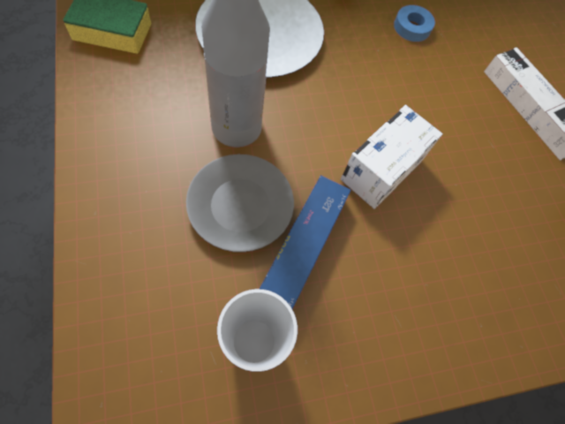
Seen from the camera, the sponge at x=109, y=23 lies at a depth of 64.3 centimetres.
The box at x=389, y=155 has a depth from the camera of 55.6 centimetres.
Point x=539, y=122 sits 67.4 centimetres from the camera.
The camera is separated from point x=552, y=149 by 67.4 centimetres.
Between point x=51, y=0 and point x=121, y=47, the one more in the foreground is point x=121, y=47.
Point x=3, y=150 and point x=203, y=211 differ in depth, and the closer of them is point x=203, y=211.
